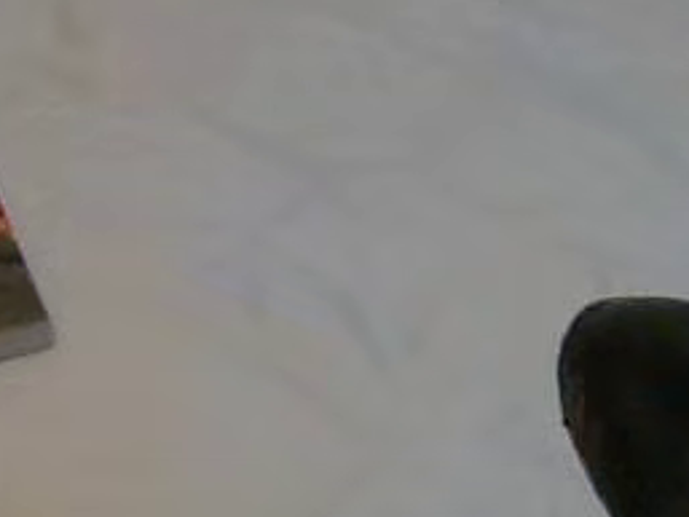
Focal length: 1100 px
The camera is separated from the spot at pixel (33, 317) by 33.9 cm.
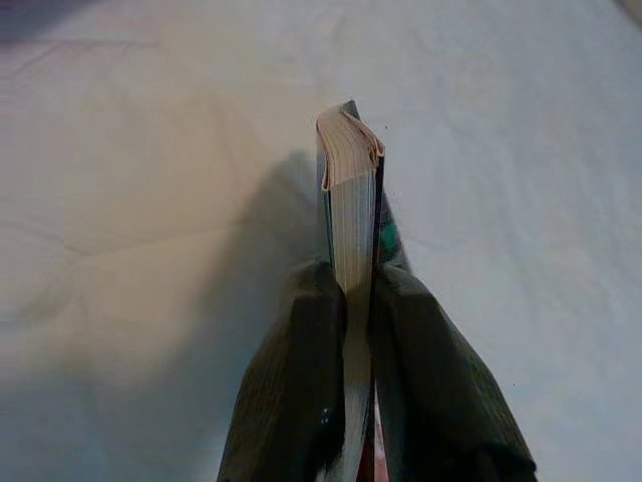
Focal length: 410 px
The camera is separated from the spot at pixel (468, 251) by 30.5 cm.
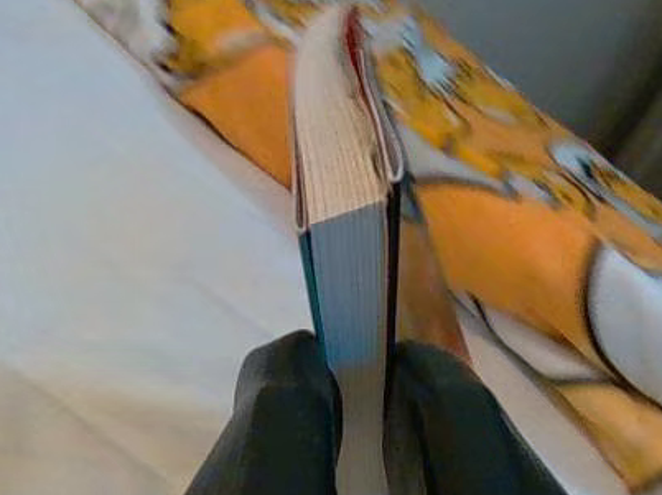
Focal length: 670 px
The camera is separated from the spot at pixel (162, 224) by 39.2 cm.
